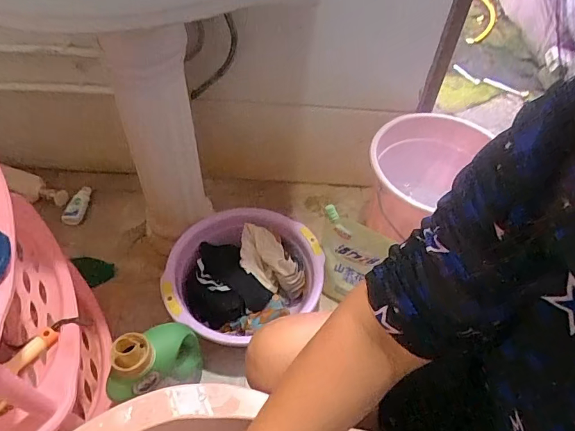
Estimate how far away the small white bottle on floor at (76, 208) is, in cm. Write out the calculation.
Edge pixels: (87, 186), (69, 225)
True size ~ 11.4 cm
Apparent size = sqrt((87 - 69)**2 + (225 - 186)**2) = 43 px
Focal length ~ 430 px
Distance from the camera = focal length * true size / apparent size = 430 * 11.4 / 43 = 114.0 cm
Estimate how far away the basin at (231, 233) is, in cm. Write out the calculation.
Edge pixels: (160, 277), (324, 277)
True size ~ 37.3 cm
Apparent size = 324 - 160 = 164 px
Distance from the camera = focal length * true size / apparent size = 430 * 37.3 / 164 = 97.8 cm
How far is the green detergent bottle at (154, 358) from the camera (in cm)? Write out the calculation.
Edge pixels: (106, 383), (202, 357)
True size ~ 17.7 cm
Apparent size = sqrt((202 - 106)**2 + (383 - 357)**2) = 99 px
Distance from the camera = focal length * true size / apparent size = 430 * 17.7 / 99 = 76.9 cm
